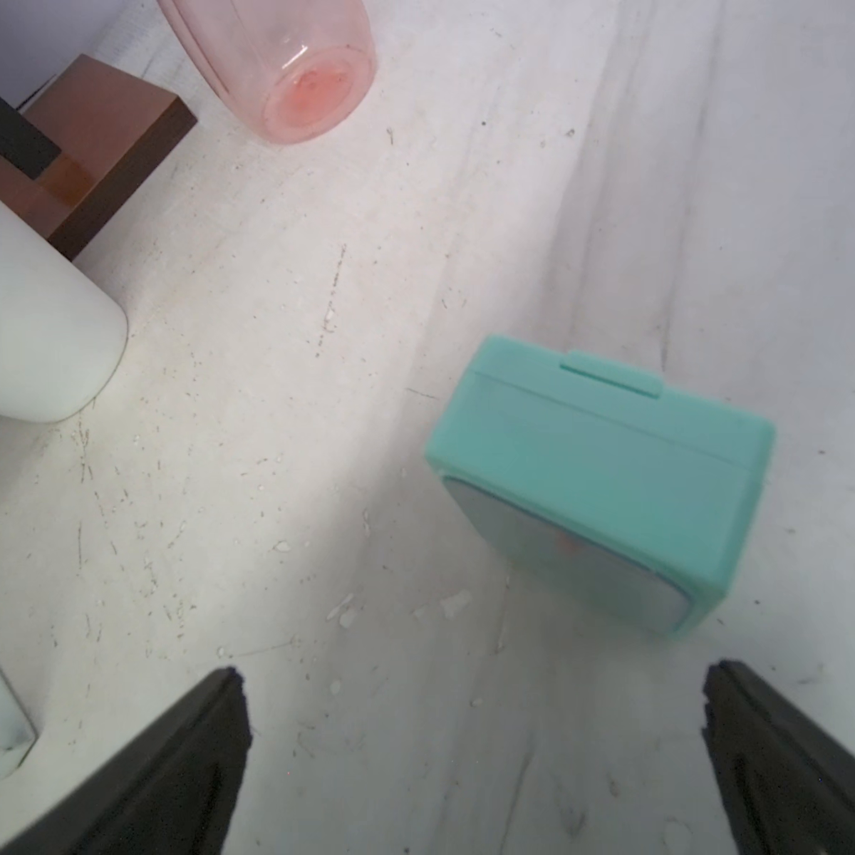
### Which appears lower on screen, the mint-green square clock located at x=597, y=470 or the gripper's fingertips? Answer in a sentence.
The gripper's fingertips are lower in the photo.

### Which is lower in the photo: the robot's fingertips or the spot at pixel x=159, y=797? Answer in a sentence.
The spot at pixel x=159, y=797 is lower in the photo.

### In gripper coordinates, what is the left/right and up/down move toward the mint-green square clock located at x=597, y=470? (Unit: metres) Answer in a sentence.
The alignment correction needed for the mint-green square clock located at x=597, y=470 in the gripper frame is 0.022 m to the right and 0.041 m up.

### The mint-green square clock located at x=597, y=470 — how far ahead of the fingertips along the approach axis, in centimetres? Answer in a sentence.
Counting only the direction the gripper points, the mint-green square clock located at x=597, y=470 is ahead of the jaw tips by 1.1 cm.

